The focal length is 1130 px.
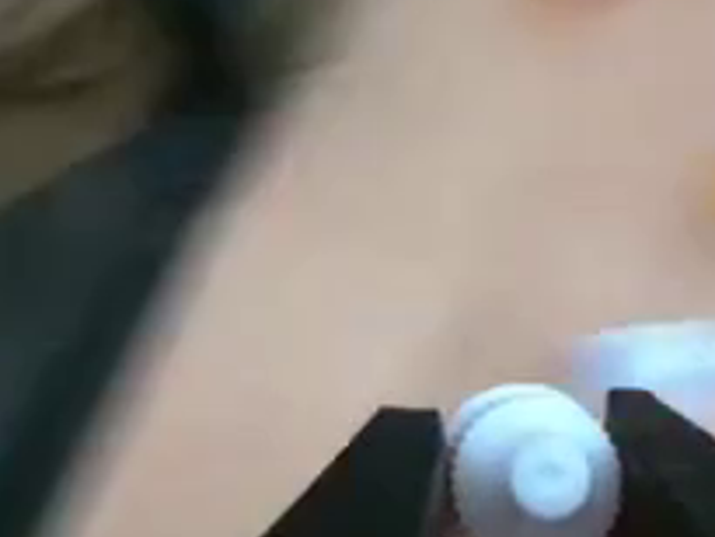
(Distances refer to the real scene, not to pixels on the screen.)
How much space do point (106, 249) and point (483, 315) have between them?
2.72 inches

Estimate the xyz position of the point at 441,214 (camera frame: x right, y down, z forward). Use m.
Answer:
(0.016, -0.010, 0.208)

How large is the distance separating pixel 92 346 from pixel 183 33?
0.188 ft

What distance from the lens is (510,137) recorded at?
21.3 cm

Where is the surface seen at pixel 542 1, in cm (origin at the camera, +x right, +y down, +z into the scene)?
(3.7, -5.3, 22.1)

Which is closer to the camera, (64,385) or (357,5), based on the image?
(64,385)

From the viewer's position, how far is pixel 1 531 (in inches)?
7.56

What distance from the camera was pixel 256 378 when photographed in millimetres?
199

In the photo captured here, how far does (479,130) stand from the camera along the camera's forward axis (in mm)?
213

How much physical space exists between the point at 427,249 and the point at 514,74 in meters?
0.040

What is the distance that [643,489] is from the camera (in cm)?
8.4

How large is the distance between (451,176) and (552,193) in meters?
0.019

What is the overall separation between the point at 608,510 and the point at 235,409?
11.4cm

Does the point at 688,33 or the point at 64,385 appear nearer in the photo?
the point at 64,385

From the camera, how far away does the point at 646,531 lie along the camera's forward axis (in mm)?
83

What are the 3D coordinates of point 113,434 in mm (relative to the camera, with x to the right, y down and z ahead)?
(-42, 28, 196)

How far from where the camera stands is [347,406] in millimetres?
198

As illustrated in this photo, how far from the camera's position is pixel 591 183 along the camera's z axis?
211 millimetres

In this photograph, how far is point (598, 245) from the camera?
8.17 inches
